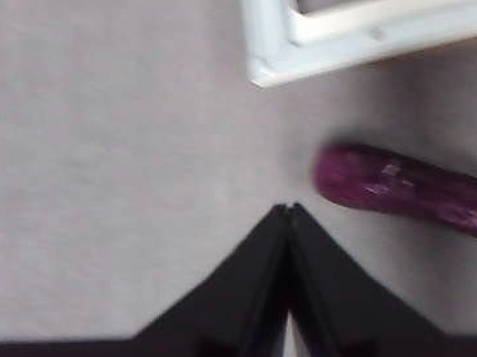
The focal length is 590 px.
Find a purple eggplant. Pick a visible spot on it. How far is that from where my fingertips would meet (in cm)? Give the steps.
Where the fingertips would meet: pixel (292, 245), depth ~ 12.3 cm
Purple eggplant: pixel (434, 197), depth ~ 35.2 cm
Ahead = object depth - fingertip depth = 35.2 - 12.3 = 22.9 cm
Right of the fingertips ~ 8.6 cm
Down from the fingertips ~ 2.6 cm
Total distance = sqrt(ahead**2 + right**2 + down**2) = sqrt(22.9**2 + 8.6**2 + 2.6**2) = 24.6 cm
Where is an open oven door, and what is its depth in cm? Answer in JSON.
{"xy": [263, 25], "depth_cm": 40.0}
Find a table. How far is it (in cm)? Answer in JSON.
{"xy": [57, 117], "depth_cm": 49.2}
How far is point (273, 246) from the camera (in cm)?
10.7
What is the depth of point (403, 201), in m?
0.36
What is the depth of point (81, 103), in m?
0.49
